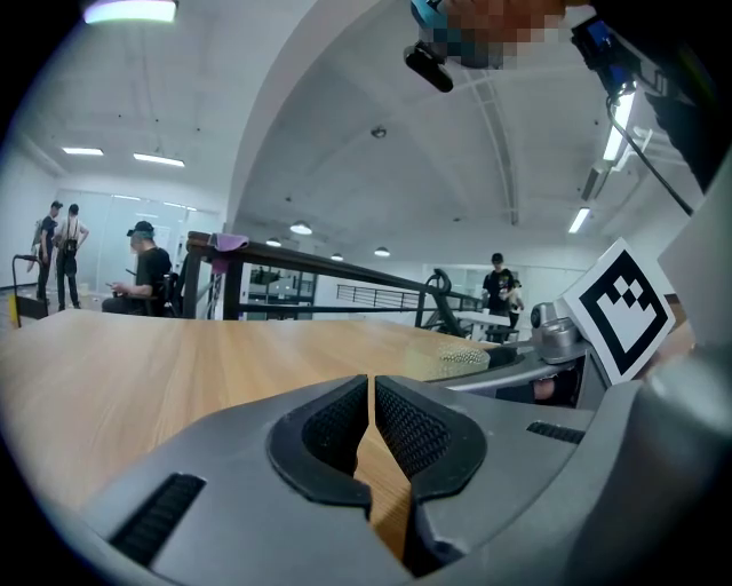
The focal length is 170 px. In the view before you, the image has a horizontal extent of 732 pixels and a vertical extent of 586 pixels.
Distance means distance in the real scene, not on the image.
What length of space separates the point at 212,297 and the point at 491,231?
6.287 meters

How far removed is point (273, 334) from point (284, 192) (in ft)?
15.878

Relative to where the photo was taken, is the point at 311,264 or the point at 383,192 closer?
the point at 311,264

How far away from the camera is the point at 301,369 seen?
0.264 meters

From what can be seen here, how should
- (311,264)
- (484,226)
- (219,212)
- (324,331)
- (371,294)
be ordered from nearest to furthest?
1. (324,331)
2. (311,264)
3. (219,212)
4. (484,226)
5. (371,294)

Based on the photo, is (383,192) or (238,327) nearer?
(238,327)

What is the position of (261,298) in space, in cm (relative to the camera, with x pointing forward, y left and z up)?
(538.9, 375.4, -21.2)

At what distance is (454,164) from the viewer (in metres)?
2.663

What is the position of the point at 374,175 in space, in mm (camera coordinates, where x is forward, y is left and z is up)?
(3322, -100, 2524)

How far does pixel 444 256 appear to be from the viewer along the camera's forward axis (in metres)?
5.137

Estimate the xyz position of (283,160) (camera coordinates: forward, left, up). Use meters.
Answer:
(2.789, 1.766, 2.674)

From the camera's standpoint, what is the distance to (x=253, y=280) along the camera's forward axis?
509.1 centimetres

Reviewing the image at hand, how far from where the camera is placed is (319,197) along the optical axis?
4.170 meters

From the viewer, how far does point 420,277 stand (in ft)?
18.025

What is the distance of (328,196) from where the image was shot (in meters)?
4.125

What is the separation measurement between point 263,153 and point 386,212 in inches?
135.19

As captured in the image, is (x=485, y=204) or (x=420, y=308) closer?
(x=420, y=308)

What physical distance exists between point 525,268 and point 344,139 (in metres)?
5.533

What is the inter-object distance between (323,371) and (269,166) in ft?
14.321

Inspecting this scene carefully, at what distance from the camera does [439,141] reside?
7.250ft

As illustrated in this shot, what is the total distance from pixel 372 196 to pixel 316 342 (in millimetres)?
4489

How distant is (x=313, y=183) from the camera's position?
3.599 m

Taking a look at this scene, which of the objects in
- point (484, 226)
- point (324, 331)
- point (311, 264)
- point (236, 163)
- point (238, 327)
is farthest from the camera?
point (484, 226)
